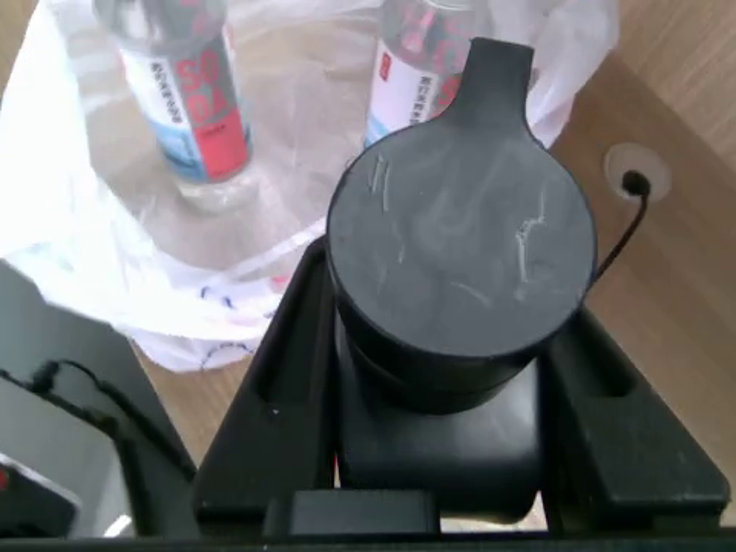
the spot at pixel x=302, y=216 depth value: 0.378m.
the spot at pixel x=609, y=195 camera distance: 0.410m.
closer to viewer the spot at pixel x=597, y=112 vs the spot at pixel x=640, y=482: The spot at pixel x=640, y=482.
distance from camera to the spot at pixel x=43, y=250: 0.250m.
